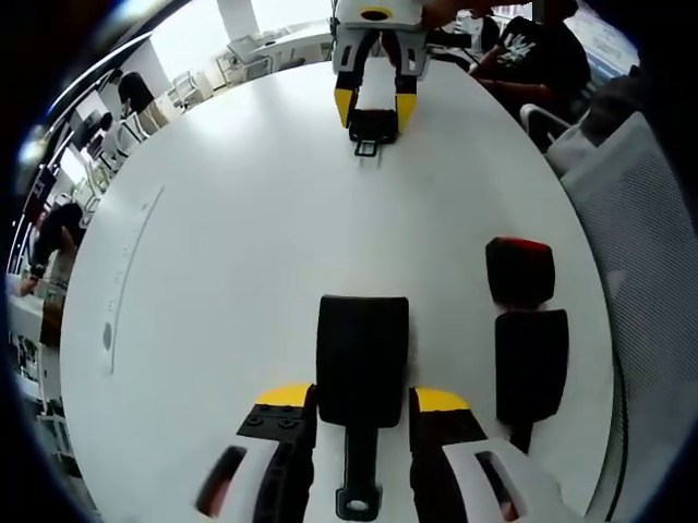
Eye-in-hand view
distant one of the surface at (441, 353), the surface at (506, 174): the surface at (506, 174)
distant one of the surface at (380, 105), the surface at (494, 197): the surface at (380, 105)
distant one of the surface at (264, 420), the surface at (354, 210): the surface at (354, 210)
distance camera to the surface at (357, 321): 0.11 m
